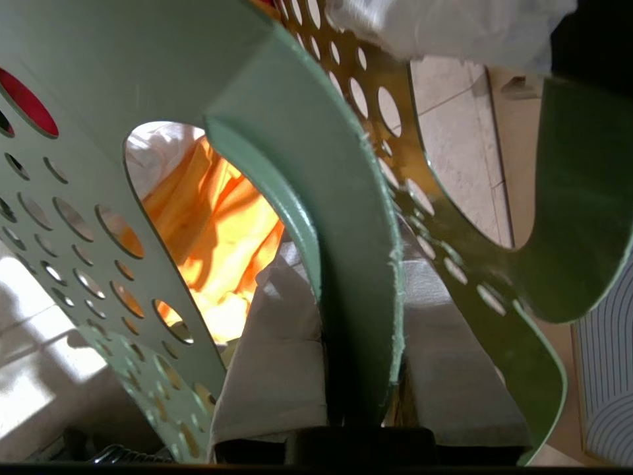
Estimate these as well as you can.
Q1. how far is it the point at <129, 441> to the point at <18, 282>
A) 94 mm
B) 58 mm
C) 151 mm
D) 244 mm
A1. D)

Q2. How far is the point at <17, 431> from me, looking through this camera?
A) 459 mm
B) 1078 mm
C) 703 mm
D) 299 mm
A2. A)

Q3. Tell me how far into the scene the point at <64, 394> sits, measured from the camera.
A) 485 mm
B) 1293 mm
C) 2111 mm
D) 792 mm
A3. A)

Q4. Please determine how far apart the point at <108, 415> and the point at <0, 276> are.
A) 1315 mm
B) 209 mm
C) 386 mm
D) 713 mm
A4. B)

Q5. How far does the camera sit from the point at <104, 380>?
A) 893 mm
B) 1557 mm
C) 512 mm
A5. C)

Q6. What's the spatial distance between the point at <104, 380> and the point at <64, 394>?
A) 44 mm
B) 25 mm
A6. A)

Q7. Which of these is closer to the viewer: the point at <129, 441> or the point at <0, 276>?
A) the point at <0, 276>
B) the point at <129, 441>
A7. A)

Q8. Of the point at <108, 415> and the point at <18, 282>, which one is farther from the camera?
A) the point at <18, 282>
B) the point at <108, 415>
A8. B)

